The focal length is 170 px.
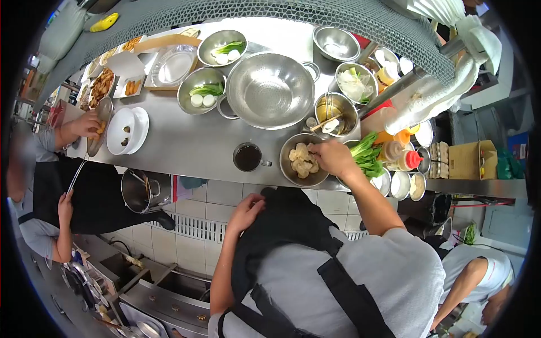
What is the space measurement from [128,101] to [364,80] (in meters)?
0.96

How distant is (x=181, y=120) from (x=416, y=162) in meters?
0.81

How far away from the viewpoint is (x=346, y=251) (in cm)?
19.5

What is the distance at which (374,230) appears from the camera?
345 mm

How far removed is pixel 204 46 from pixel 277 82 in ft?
0.94

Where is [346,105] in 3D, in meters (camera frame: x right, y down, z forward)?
(0.233, -0.198, 0.503)

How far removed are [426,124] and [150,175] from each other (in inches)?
62.77

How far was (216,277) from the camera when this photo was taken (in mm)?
366

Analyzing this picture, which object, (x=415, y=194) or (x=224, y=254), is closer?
(x=224, y=254)

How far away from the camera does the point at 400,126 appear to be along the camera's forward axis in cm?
39.2

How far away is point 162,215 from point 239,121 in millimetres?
1357

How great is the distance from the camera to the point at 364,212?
1.170 ft

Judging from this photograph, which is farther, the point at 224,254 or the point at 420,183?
the point at 420,183

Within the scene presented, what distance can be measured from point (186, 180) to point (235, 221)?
850 mm

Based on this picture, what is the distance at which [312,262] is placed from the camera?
20.8 cm

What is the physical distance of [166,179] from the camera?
990mm

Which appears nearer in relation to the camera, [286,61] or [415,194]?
[286,61]

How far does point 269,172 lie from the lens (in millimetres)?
552

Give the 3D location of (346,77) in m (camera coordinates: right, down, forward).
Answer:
(0.236, -0.292, 0.479)

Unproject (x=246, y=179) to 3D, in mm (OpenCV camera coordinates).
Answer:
(-88, 40, 561)

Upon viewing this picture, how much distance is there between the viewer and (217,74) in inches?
19.15
